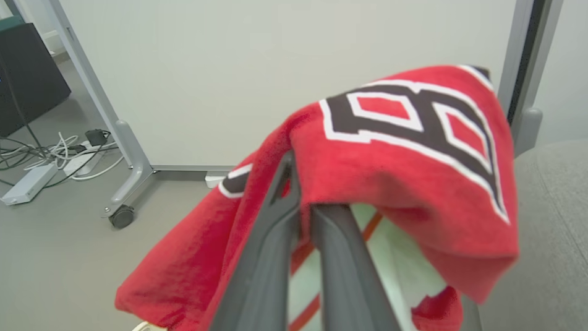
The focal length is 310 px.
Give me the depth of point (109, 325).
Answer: 65.5 cm
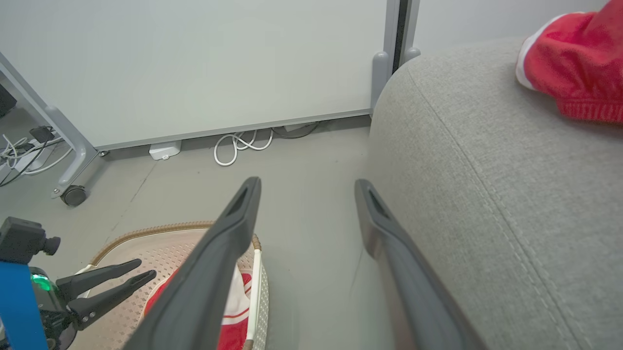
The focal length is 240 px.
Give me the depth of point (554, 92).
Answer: 16.9 cm
